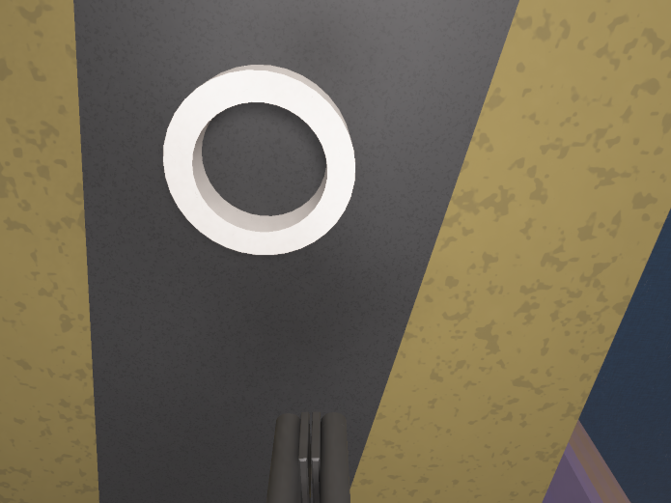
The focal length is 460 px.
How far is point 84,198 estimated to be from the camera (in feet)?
0.95

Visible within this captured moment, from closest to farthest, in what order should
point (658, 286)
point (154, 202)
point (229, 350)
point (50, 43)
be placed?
1. point (50, 43)
2. point (154, 202)
3. point (229, 350)
4. point (658, 286)

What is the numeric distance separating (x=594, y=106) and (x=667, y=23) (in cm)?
5.2

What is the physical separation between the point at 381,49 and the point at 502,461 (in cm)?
36.8

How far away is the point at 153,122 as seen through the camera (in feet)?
0.89

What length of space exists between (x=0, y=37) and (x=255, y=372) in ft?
0.87

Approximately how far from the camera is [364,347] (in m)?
0.35

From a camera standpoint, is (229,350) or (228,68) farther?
(229,350)

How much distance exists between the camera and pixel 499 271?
0.33 metres

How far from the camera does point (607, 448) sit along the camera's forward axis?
170.3 centimetres

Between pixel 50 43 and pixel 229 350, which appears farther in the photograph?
pixel 229 350

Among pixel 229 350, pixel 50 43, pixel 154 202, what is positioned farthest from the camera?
pixel 229 350

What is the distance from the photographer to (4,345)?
0.34 m

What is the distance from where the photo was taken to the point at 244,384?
1.209 feet

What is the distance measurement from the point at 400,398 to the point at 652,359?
4.925 ft

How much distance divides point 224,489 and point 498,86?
40.6cm

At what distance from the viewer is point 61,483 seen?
41.9cm

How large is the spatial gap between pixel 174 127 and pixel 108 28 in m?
0.06

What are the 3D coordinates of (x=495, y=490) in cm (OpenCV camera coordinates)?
(15.3, 22.9, 44.4)

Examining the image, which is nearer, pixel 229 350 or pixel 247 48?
pixel 247 48

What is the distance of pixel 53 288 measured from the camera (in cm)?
32.2

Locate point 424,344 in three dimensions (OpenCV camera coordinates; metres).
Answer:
(0.068, 0.071, 0.356)

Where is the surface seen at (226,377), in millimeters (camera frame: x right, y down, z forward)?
(-86, 99, 364)
